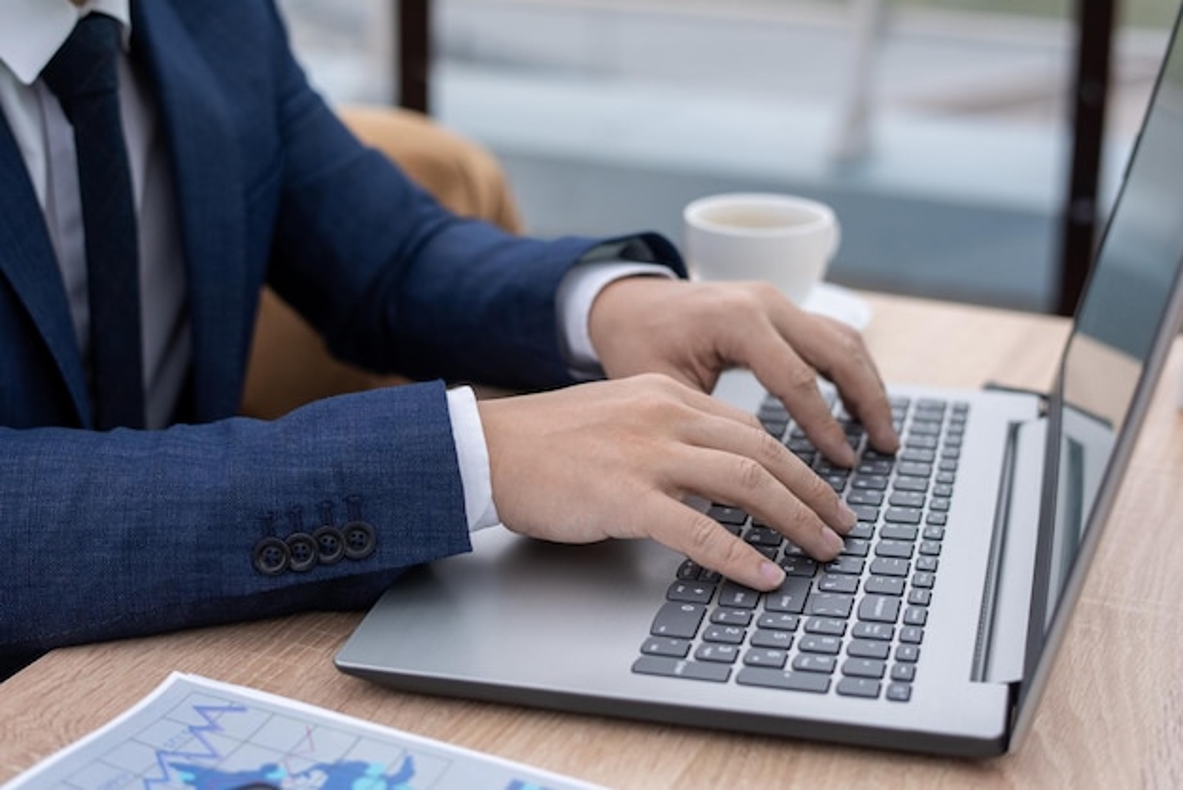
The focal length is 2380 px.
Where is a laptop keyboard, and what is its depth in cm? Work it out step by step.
Location: (830, 598)
Edges: (709, 681), (966, 416)
Size in pixels = sqrt((966 - 709)**2 + (681 - 416)**2) = 369 px
Real size ~ 15.8 cm
Depth = focal length * real size / size in pixels = 2380 * 15.8 / 369 = 101.9 cm
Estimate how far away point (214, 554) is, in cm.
105.0
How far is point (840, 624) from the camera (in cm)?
100.5
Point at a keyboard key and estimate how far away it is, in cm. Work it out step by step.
Location: (683, 668)
Edges: (634, 664), (730, 673)
Size in pixels = sqrt((730 - 634)**2 + (673 - 664)**2) = 96 px
Real size ~ 4.0 cm
Depth = focal length * real size / size in pixels = 2380 * 4.0 / 96 = 99.2 cm
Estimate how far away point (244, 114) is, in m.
1.402
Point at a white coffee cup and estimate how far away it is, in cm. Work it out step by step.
Location: (762, 240)
Edges: (686, 233), (836, 248)
Size in pixels = sqrt((836 - 686)**2 + (248 - 233)**2) = 151 px
Real size ~ 9.0 cm
Depth = focal length * real size / size in pixels = 2380 * 9.0 / 151 = 141.9 cm
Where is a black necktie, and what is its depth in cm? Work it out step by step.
Location: (102, 214)
Edges: (87, 17), (129, 426)
Size in pixels = sqrt((129 - 87)**2 + (426 - 17)**2) = 411 px
Real size ~ 22.2 cm
Depth = focal length * real size / size in pixels = 2380 * 22.2 / 411 = 128.6 cm
